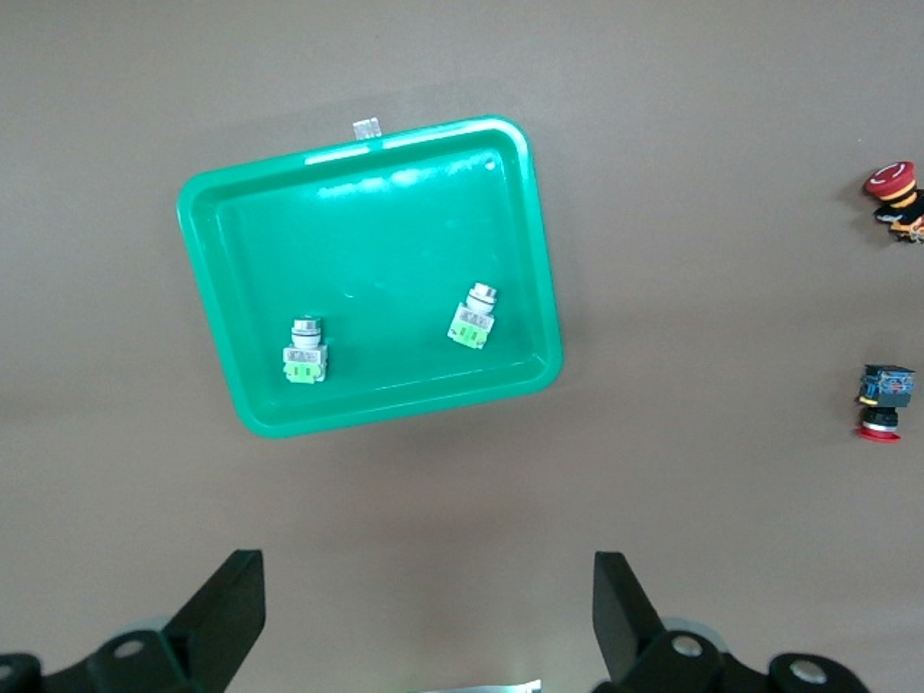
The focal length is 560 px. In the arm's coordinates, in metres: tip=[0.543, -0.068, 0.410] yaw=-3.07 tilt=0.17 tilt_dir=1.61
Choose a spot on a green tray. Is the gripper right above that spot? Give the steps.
Green tray: at (367, 234)
Going straight down, the gripper lands at: (457, 313)
Offset right in the image ≈ -0.087 m
Offset up in the image ≈ 0.074 m
Image right, in the arm's axes = (cos(yaw), sin(yaw)) = (cos(-3.07), sin(-3.07)) = (-0.997, -0.072)
Image up, in the arm's axes = (-sin(yaw), cos(yaw)) = (0.072, -0.997)
Move = offset right * image right + offset up * image up = -0.087 * (-0.997, -0.072) + 0.074 * (0.072, -0.997) = (0.092, -0.068) m
New position = tip + move = (0.543, -0.068) + (0.092, -0.068) = (0.635, -0.136) m
Distance to move = sqrt(0.092^2 + (-0.068)^2) = 0.114 m
Lined up (within 0.02 m)? 0.114 >= 0.02, so no
